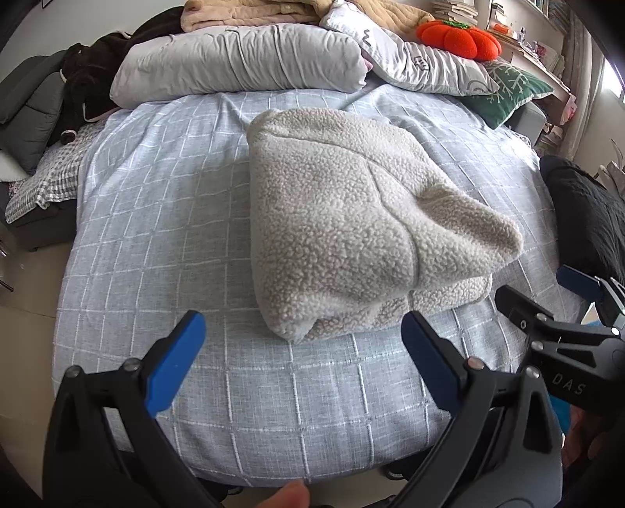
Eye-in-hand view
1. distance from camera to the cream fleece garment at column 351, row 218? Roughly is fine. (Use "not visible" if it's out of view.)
21 centimeters
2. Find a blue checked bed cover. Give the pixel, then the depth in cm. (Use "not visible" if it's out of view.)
column 156, row 234, 32 centimeters
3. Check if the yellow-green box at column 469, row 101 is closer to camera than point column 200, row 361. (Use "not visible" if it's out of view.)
not visible
